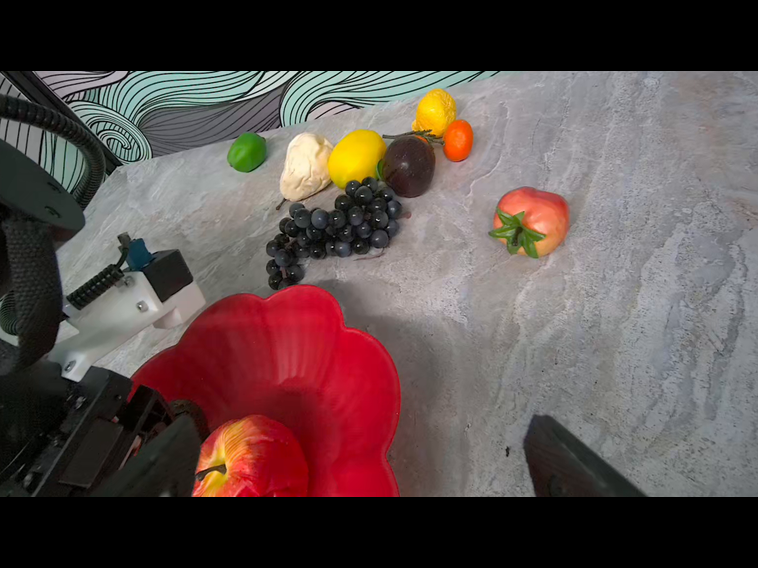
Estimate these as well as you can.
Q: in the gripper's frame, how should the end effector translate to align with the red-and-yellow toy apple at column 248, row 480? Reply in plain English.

To point right at the red-and-yellow toy apple at column 248, row 480, I need to shift 6.5cm to the left and 11.7cm down.

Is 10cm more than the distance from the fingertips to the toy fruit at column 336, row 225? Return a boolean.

False

